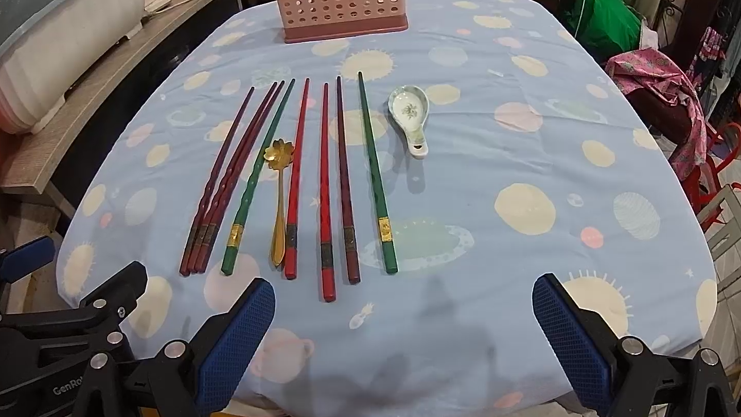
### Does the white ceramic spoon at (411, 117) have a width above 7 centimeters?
nope

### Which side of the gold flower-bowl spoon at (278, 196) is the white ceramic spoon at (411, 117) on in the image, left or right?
right

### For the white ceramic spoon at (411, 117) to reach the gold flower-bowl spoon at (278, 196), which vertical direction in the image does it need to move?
down

